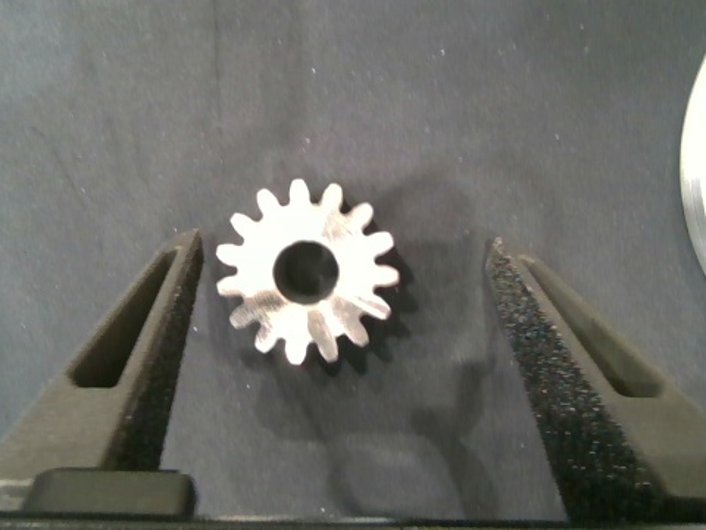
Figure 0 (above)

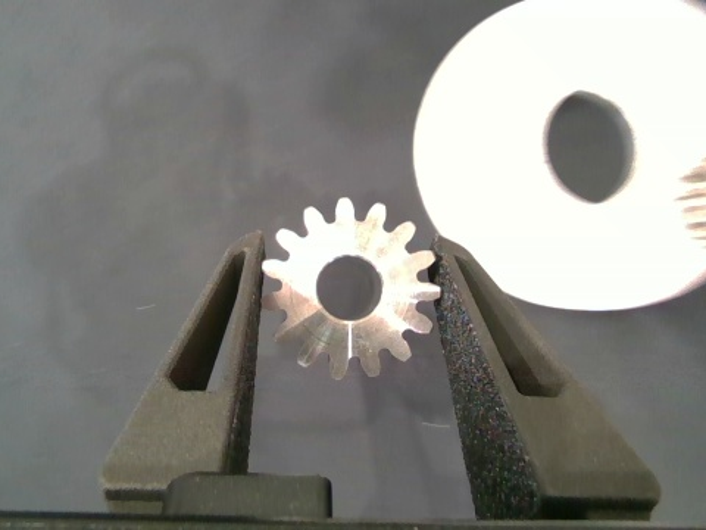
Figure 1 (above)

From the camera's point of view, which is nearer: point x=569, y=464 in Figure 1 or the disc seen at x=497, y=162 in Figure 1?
point x=569, y=464 in Figure 1
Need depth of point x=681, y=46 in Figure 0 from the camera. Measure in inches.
5.2
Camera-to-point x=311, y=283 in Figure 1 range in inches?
4.3
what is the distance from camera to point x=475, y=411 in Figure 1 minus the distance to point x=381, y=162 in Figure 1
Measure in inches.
-4.7
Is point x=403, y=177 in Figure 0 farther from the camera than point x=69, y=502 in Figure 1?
No
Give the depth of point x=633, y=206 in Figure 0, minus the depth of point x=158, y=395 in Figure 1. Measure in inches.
2.5
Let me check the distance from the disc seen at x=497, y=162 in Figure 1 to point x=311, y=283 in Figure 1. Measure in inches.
4.9
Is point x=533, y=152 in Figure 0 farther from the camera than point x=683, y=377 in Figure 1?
No
